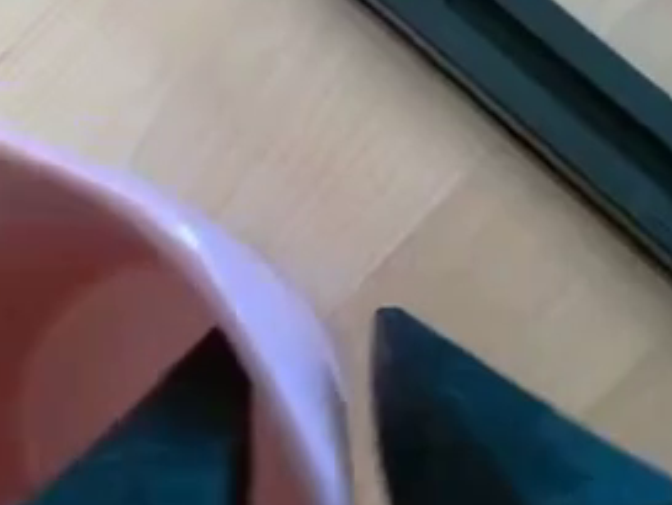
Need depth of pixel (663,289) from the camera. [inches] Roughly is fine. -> Looks like 6 inches.
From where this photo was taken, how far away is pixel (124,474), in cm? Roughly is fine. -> About 6 centimetres.
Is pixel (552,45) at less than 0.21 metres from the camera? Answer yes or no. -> Yes.
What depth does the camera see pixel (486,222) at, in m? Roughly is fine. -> Maybe 0.17 metres.
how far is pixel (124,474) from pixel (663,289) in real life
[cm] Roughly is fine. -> It's about 13 centimetres.
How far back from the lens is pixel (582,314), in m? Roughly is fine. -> That's 0.16 metres.
